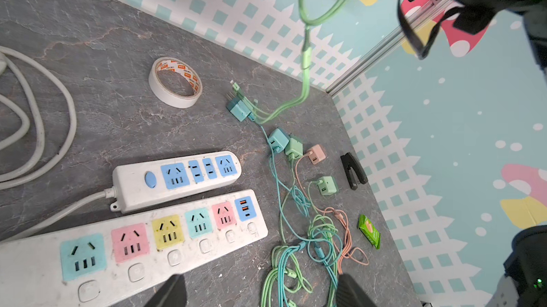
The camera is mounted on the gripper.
The left/right displacement of the round blue button relative to the tool tip is 5.4 inches to the left.
Moving straight along its axis, the tool tip reaches the level of the round blue button after 7.4 inches.
